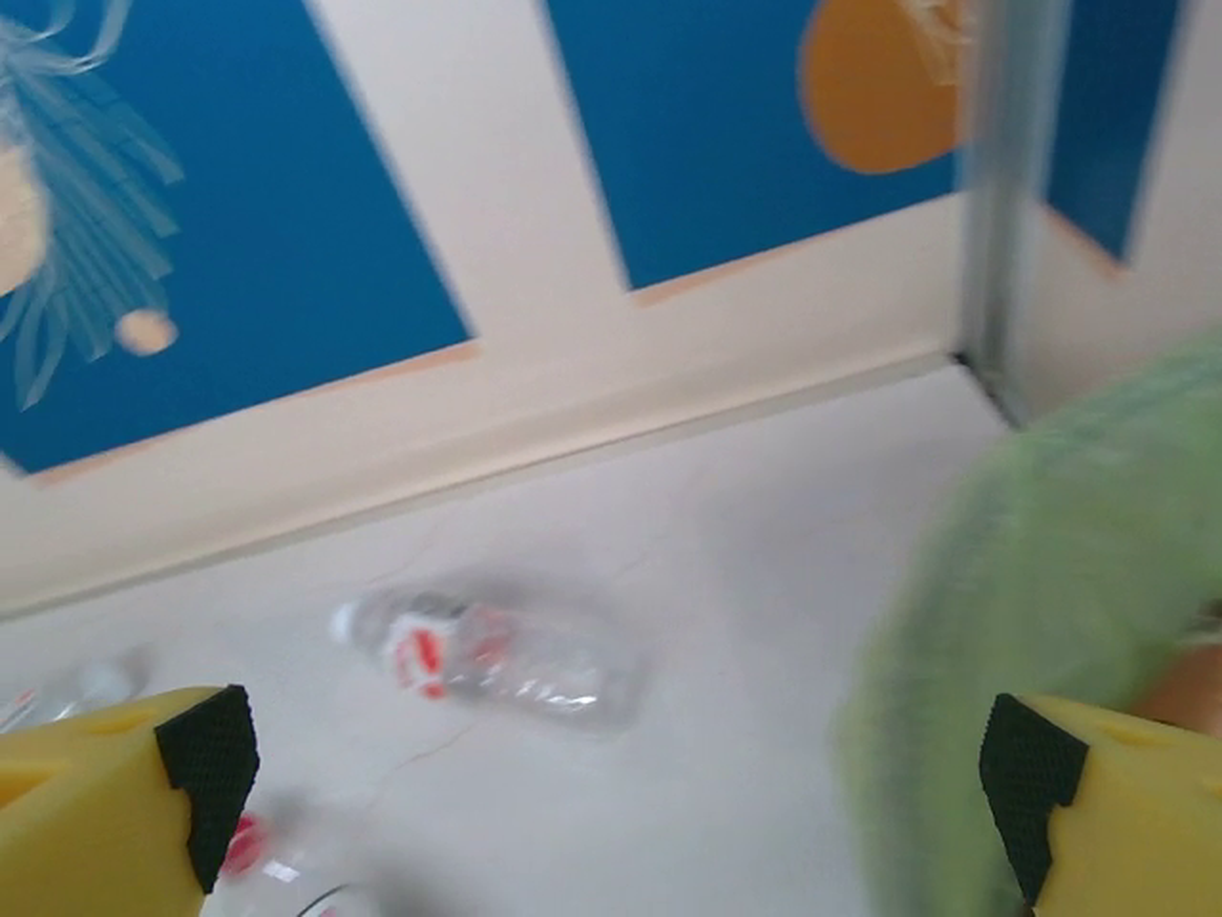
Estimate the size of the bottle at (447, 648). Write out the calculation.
Real span ≈ 22.3 cm
Opposite edges: (333, 625), (640, 687)
Span in pixels = √((640 - 333)² + (687 - 625)²) = 313 px
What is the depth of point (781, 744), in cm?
43.1
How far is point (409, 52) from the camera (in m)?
0.445
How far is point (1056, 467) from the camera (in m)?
0.186
